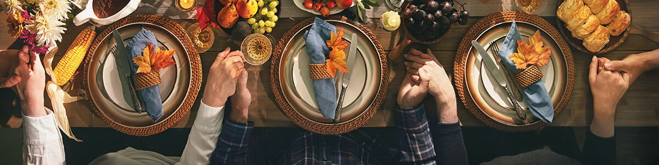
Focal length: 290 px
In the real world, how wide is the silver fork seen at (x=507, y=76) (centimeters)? 2.0 cm.
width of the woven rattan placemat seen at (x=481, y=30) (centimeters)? 33.5 cm.
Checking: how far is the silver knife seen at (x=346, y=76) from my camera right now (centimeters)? 80.5 cm.
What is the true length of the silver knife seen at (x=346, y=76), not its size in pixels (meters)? 0.247 m.
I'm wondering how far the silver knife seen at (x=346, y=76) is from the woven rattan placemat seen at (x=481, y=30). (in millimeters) 396 mm.
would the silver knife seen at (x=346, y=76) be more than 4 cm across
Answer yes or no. No.
